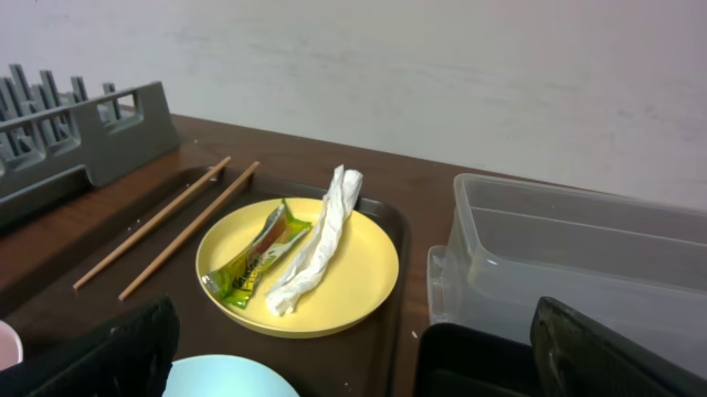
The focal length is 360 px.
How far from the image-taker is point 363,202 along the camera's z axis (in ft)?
1.454

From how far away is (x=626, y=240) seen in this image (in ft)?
1.120

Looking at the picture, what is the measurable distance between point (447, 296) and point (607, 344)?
0.883 ft

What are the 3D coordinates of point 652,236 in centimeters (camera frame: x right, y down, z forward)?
(28.6, 3.8, 33.5)

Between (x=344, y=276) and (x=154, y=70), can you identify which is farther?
(x=154, y=70)

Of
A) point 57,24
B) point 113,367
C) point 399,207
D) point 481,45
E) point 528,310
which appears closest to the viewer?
point 113,367

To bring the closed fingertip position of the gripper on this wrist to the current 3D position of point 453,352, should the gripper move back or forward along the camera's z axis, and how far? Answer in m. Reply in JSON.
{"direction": "forward", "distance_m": 0.164}

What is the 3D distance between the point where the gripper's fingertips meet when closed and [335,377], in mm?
186

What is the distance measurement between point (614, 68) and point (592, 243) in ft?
0.970

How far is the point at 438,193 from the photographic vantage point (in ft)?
1.682

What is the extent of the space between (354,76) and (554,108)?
306mm

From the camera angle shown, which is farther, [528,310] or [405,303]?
[405,303]

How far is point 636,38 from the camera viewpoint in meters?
0.470

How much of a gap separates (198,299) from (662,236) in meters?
0.427

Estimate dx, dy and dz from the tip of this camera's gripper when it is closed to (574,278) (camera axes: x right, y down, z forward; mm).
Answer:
(142, 17, 129)

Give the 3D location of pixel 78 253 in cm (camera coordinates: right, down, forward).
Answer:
(-25.1, 5.2, 32.9)

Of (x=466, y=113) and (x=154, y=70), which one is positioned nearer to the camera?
(x=466, y=113)

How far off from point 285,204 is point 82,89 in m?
0.366

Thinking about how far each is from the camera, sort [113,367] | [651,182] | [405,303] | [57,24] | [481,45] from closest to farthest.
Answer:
[113,367] < [405,303] < [481,45] < [651,182] < [57,24]

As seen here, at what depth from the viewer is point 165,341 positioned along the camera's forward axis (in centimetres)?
9.2

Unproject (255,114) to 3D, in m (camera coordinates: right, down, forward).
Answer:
(-0.166, -0.146, 0.632)

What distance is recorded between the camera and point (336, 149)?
0.604 m

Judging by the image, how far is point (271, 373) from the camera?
8.01 inches

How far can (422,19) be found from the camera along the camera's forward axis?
1.675ft

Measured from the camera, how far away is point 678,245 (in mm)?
335

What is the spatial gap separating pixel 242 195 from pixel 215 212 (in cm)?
4.6

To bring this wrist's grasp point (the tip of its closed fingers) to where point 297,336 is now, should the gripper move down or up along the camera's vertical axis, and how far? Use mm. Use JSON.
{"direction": "down", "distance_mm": 72}
